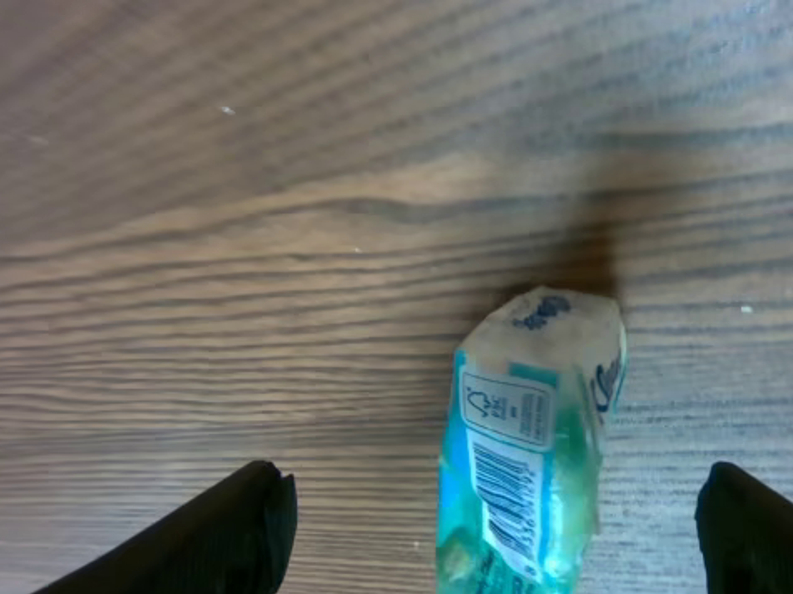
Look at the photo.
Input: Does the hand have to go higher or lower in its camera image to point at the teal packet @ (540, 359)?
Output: up
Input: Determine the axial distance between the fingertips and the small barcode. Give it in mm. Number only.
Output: 10
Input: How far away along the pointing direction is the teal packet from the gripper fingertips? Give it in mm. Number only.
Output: 18
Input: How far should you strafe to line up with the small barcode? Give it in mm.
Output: 6 to the right
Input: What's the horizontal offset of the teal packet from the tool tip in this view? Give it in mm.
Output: 13 to the right
